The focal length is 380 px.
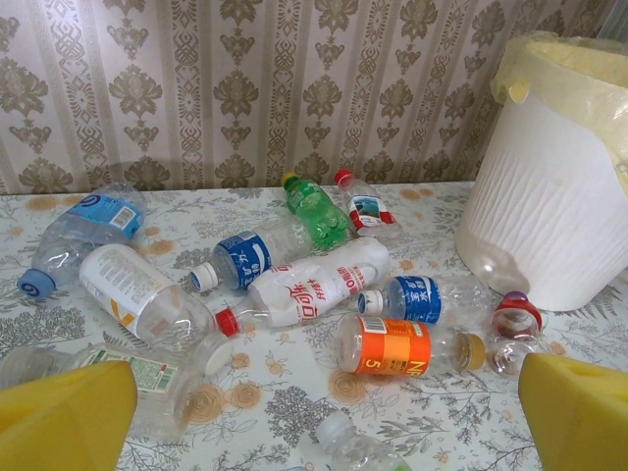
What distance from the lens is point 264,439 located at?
350 millimetres

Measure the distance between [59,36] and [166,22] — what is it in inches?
5.11

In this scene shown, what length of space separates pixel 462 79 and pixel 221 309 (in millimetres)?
588

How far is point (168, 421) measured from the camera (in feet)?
1.019

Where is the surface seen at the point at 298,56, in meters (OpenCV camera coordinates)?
(-0.028, -0.274, 0.580)

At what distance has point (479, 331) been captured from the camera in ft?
1.571

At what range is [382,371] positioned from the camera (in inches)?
15.33

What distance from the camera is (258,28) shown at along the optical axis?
538 millimetres

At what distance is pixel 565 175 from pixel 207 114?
19.40 inches

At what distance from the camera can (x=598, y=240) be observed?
0.449 meters

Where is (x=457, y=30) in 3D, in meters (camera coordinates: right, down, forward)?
(0.236, -0.345, 0.637)

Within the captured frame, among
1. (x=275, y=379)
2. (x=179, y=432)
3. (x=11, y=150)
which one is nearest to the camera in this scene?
(x=179, y=432)

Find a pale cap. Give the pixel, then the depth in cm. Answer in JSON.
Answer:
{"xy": [335, 428], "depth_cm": 32.1}

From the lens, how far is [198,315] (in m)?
0.381

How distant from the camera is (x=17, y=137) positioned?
0.524 m

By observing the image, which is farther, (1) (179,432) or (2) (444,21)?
(2) (444,21)

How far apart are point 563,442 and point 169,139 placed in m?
0.619

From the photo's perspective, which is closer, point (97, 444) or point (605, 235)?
point (97, 444)

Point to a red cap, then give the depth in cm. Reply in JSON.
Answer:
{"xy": [227, 321], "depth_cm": 41.5}
